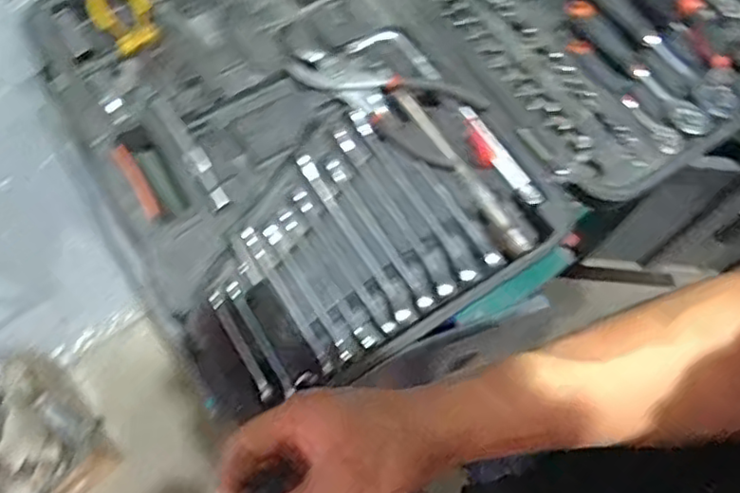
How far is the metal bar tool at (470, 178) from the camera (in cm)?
61.6
